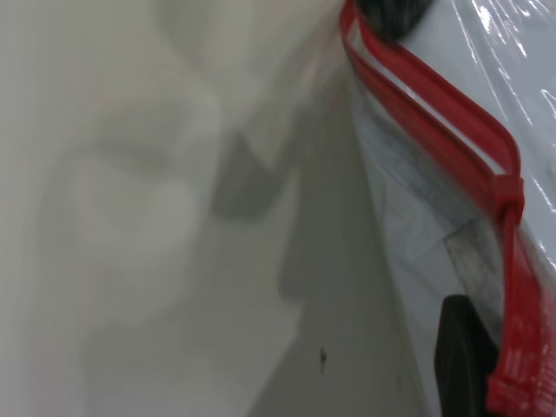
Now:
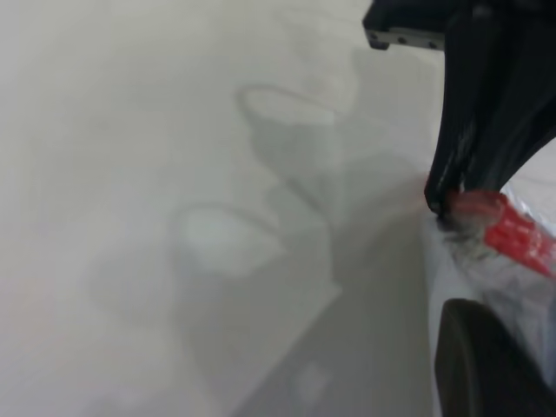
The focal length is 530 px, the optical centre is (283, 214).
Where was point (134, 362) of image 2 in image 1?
[63, 256]
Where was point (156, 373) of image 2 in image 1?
[93, 266]
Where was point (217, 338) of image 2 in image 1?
[163, 217]
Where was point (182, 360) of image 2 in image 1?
[123, 247]
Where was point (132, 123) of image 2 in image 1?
out of view
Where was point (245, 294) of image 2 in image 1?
[193, 162]
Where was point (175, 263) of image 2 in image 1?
[101, 134]
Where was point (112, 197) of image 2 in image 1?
[9, 59]
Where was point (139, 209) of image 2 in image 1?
[46, 71]
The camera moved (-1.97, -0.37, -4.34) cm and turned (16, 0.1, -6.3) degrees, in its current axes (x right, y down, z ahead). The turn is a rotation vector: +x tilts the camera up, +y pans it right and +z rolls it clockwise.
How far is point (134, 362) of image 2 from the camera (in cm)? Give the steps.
Match in image 1: (63, 256)
Lens distortion: small
With the camera's turn undone = (63, 256) rotated by (-16, -0.1, 6.3) degrees = (37, 385)
Parallax in x = 37 - 134 = -97 px
Pixels from centre = 37 - 283 = -246 px
Depth = (focal length · move right - pixels from centre · move ahead) / parallax = (530 · (-1.97) - (-246) · (-4.34)) / (-97) = (-1044.1 - 1067.64) / (-97) = -2111.74 / (-97) = 21.8 cm
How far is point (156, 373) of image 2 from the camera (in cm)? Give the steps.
Match in image 1: (93, 266)
Lens distortion: small
With the camera's turn undone = (93, 266) rotated by (-16, -0.1, 6.3) degrees = (66, 400)
Parallax in x = 66 - 156 = -90 px
Pixels from centre = 66 - 283 = -217 px
Depth = (focal length · move right - pixels from centre · move ahead) / parallax = (530 · (-1.97) - (-217) · (-4.34)) / (-90) = (-1044.1 - 941.78) / (-90) = -1985.88 / (-90) = 22.1 cm
